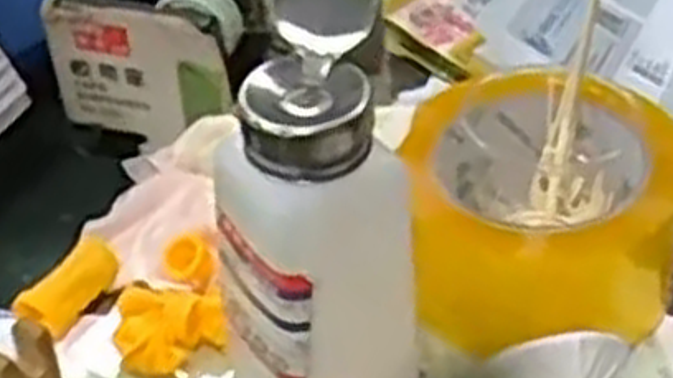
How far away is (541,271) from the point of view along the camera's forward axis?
1.414 feet

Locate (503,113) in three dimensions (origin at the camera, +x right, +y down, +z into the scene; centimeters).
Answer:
(6.5, -3.0, 48.8)

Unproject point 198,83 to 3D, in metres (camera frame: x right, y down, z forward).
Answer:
(-0.055, -0.043, 0.513)

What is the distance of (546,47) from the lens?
555mm

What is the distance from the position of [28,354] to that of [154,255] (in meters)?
0.120

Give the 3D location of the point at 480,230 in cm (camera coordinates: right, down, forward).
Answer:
(5.0, 1.4, 43.3)

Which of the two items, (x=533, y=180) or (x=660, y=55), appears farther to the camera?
(x=660, y=55)

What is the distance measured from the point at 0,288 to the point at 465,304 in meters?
0.189

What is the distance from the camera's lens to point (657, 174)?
446 mm

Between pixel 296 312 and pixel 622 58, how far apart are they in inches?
10.12

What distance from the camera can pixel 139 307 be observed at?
46.5cm

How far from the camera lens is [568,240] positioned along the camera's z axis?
16.76 inches

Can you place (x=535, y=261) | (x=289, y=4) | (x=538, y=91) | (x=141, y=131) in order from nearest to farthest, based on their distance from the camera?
(x=289, y=4) < (x=535, y=261) < (x=538, y=91) < (x=141, y=131)

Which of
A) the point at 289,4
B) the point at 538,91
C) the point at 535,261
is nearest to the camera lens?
the point at 289,4

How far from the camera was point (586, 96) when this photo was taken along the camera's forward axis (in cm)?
47.7

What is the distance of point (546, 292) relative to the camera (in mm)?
434

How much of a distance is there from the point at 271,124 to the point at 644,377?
0.572 ft

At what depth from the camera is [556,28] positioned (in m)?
0.566

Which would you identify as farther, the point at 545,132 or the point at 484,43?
the point at 484,43

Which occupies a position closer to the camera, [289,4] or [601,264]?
[289,4]

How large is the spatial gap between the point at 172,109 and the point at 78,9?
0.055 metres

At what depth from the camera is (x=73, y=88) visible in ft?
1.750

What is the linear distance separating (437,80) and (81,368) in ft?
0.708
